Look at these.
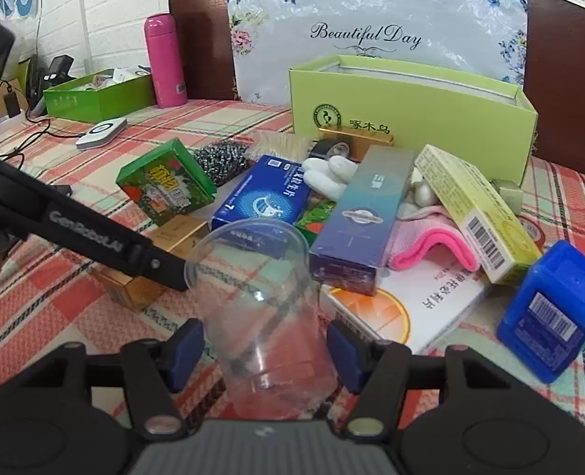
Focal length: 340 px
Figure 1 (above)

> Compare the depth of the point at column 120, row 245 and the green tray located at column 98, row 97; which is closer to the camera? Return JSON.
{"answer": "point at column 120, row 245"}
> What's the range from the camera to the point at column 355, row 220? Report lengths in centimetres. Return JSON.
{"answer_cm": 20.1}
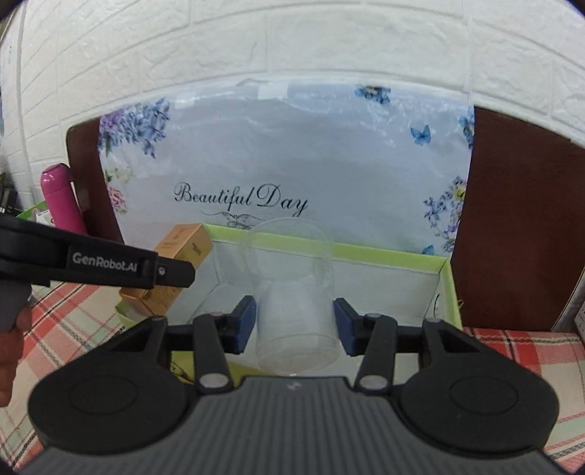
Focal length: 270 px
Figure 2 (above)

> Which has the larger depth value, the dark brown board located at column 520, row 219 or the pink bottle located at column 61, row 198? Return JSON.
{"answer": "pink bottle"}
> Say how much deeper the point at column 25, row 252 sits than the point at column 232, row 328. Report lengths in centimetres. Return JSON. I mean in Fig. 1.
{"answer_cm": 11.6}
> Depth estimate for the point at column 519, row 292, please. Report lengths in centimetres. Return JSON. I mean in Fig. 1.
{"answer_cm": 15.8}
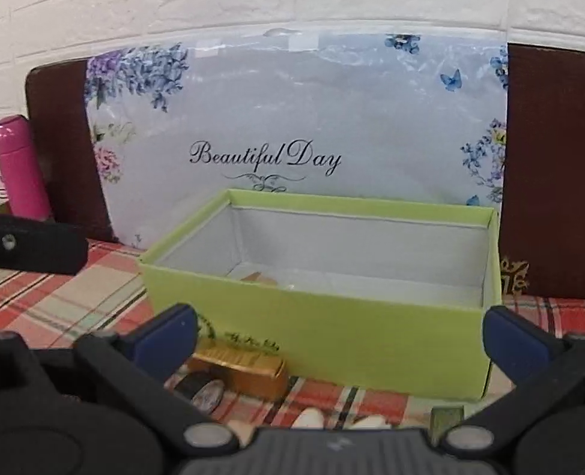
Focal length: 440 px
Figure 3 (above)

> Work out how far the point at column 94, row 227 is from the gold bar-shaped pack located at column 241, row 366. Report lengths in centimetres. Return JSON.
{"answer_cm": 38.9}
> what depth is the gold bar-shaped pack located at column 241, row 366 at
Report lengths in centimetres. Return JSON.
{"answer_cm": 32.1}
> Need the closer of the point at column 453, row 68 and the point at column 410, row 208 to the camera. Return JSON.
{"answer": "point at column 453, row 68"}
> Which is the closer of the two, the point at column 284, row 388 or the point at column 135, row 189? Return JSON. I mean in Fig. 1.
{"answer": "point at column 284, row 388"}
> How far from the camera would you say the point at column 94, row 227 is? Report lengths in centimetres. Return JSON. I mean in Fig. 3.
{"answer_cm": 60.2}
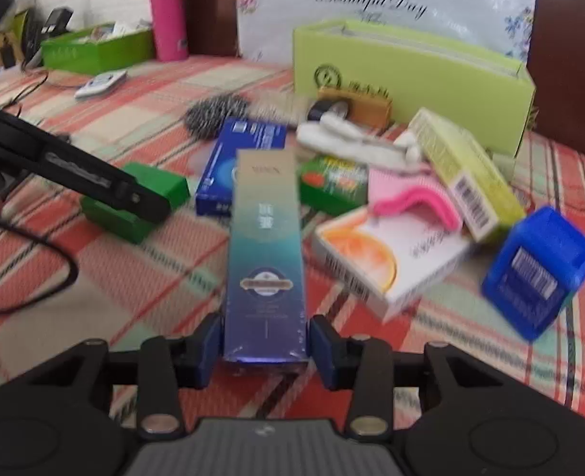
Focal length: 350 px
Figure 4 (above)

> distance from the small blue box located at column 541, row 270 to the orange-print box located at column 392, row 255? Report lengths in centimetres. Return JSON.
{"answer_cm": 8.7}
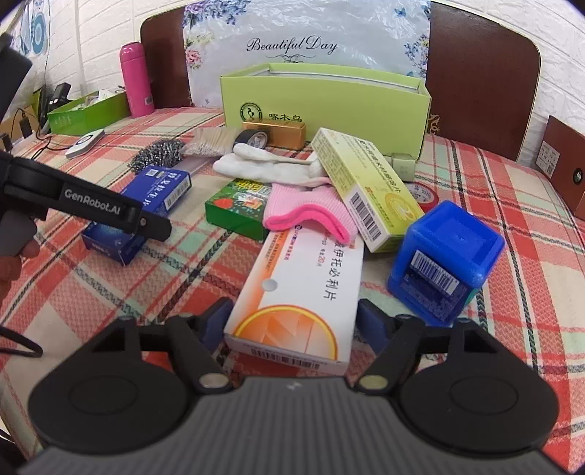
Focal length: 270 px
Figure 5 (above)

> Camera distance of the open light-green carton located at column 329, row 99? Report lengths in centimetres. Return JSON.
{"answer_cm": 29.5}
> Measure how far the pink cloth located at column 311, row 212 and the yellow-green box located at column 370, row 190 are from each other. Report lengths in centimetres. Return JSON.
{"answer_cm": 4.6}
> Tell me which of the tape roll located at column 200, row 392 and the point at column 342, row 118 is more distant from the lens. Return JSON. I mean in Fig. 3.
{"answer": "point at column 342, row 118"}
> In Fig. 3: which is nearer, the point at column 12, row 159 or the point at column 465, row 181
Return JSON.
{"answer": "point at column 465, row 181"}
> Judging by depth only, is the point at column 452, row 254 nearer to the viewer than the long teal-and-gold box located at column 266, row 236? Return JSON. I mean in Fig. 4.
{"answer": false}
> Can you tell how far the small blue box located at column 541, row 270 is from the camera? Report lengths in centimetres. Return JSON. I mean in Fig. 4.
{"answer_cm": 15.7}
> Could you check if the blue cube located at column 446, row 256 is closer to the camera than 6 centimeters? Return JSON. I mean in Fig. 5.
{"answer": false}
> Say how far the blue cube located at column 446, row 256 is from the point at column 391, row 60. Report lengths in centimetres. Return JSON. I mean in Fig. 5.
{"answer_cm": 38.7}
